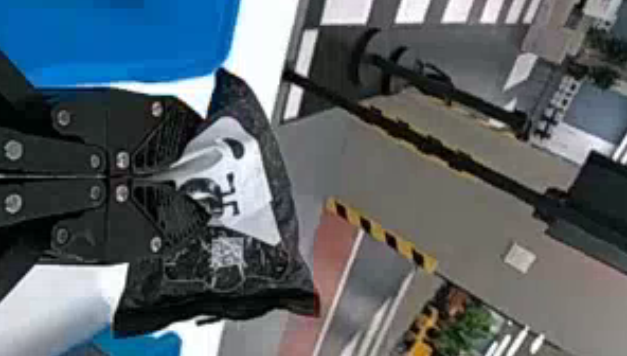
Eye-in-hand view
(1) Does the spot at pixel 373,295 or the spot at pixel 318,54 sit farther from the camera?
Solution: It would be the spot at pixel 373,295.
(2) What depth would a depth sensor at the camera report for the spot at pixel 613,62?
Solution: Its depth is about 10.54 meters.
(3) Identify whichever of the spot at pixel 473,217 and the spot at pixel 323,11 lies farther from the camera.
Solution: The spot at pixel 473,217 is farther.
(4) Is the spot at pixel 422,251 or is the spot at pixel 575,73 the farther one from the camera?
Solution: That's the spot at pixel 575,73.
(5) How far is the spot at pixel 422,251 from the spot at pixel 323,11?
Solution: 1.45 meters
